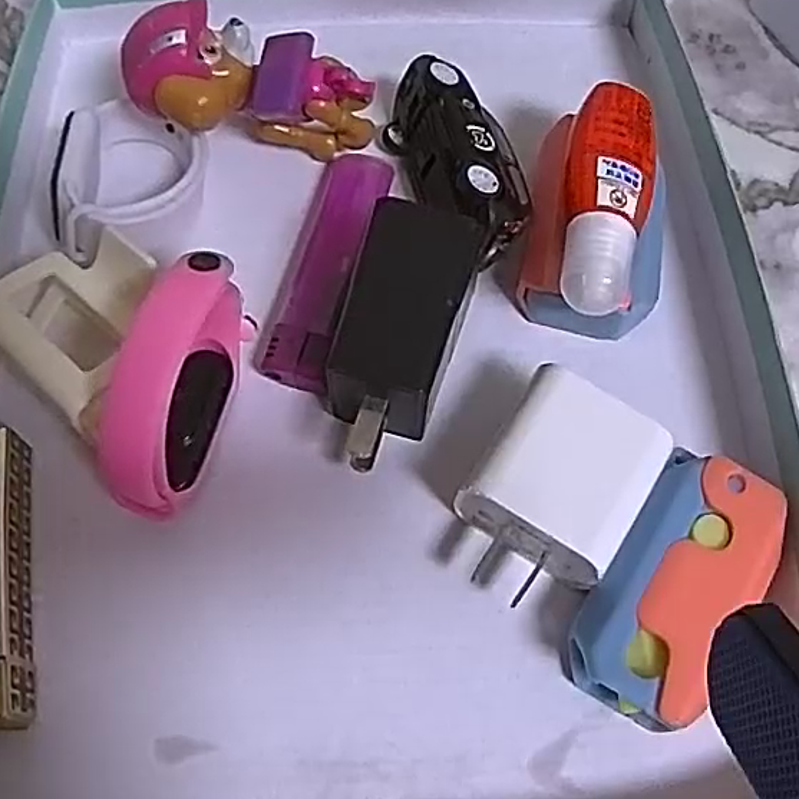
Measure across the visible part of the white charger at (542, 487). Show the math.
Actual size ~ 4.0 cm
Edges: (487, 454), (625, 537)
Apparent size = sqrt((625 - 487)**2 + (537 - 454)**2) = 161 px
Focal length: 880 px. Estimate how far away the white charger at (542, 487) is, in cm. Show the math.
Depth = focal length * actual size / apparent size = 880 * 4.0 / 161 = 21.9 cm
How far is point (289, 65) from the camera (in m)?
0.259
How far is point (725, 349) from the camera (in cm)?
25.5
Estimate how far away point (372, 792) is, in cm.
20.2
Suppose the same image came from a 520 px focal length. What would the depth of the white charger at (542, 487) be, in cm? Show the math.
Depth = focal length * actual size / apparent size = 520 * 4.0 / 161 = 12.9 cm
